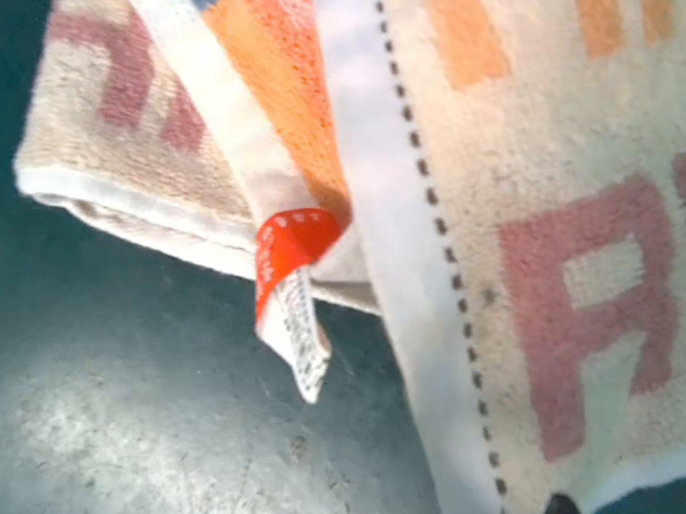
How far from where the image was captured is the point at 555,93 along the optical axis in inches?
4.27

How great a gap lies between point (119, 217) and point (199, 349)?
38 millimetres

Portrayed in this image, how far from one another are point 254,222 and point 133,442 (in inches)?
2.60

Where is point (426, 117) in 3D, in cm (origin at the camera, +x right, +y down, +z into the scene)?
(1.6, -2.5, 11.1)

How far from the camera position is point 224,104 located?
14.4 cm

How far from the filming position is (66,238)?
0.167 meters

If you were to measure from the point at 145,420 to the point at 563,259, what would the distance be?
0.116 meters

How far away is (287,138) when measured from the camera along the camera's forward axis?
14.1 cm

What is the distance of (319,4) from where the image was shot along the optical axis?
119mm

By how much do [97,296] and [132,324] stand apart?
0.040ft

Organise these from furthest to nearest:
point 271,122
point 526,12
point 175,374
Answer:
point 175,374 > point 271,122 > point 526,12

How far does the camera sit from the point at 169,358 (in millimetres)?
164

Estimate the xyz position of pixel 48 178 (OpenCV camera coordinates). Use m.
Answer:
(-0.067, -0.018, 0.143)

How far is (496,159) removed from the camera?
0.109 meters

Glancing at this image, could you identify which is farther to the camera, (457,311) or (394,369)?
(394,369)

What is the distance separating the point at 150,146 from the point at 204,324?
0.045 meters

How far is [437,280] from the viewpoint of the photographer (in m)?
0.110

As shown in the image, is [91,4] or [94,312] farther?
[94,312]

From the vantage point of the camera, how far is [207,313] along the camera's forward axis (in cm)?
16.1

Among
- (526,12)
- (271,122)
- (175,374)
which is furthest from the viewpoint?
(175,374)

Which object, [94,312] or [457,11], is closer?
[457,11]

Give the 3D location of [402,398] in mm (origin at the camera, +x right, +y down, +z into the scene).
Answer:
(16, 33, 154)

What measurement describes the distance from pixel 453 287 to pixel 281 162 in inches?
2.14
